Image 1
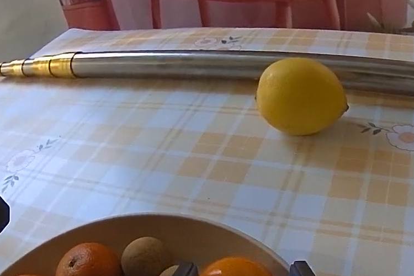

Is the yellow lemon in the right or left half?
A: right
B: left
A
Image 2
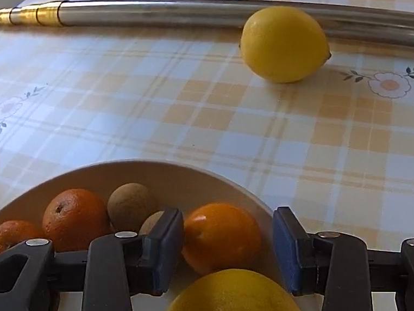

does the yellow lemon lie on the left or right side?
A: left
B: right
B
